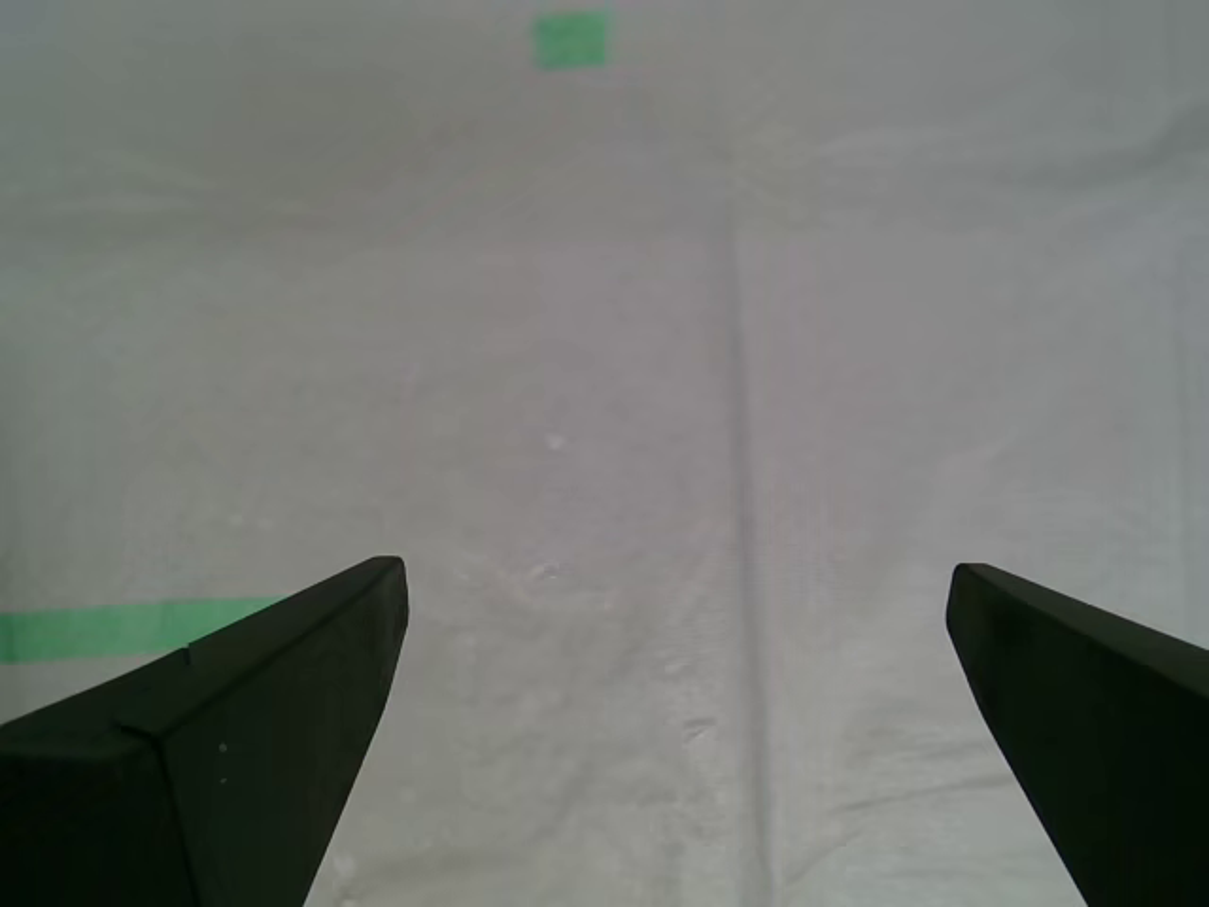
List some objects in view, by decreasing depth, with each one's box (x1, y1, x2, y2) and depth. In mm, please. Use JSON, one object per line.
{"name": "green tape square", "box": [533, 11, 612, 70], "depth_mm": 275}
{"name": "green tape strip", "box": [0, 597, 280, 665], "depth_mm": 274}

